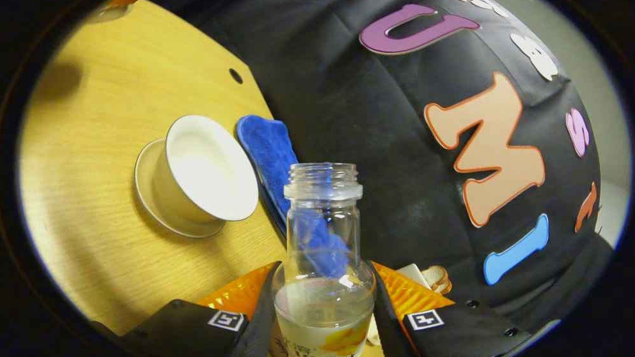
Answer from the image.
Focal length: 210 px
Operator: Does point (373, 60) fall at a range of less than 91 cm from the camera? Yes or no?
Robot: yes
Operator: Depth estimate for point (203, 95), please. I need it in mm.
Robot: I'd say 260 mm.
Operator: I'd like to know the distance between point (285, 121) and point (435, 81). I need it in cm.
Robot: 44.0 cm or so.
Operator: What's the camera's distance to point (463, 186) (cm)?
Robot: About 42.9 cm.
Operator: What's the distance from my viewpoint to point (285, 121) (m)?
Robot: That's 0.540 m.
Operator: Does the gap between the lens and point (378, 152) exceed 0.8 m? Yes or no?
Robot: no
